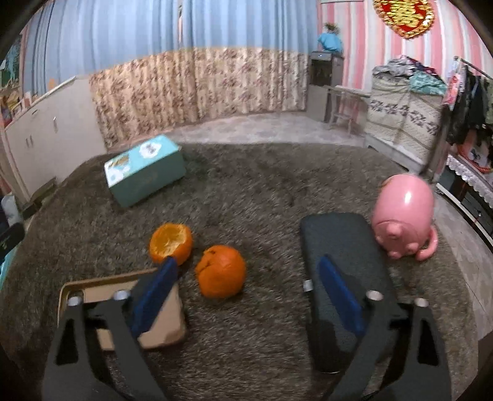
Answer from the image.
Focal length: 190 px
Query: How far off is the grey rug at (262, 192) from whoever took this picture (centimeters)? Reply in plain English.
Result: The camera is separated from the grey rug at (262, 192) by 23.8cm.
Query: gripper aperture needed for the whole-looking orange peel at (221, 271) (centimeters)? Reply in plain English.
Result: The width across the whole-looking orange peel at (221, 271) works out to 3.9cm.
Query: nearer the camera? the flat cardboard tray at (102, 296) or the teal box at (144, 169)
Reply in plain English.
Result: Of the flat cardboard tray at (102, 296) and the teal box at (144, 169), the shallower in depth is the flat cardboard tray.
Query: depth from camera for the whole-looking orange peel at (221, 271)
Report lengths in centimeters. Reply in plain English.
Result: The whole-looking orange peel at (221, 271) is at a depth of 13.2cm.
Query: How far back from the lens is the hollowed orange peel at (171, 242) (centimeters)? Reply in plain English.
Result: From where the picture was taken, the hollowed orange peel at (171, 242) is about 15.8cm away.
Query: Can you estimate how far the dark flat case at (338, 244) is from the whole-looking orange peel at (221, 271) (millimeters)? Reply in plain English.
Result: Between the whole-looking orange peel at (221, 271) and the dark flat case at (338, 244), the distance is 109mm.
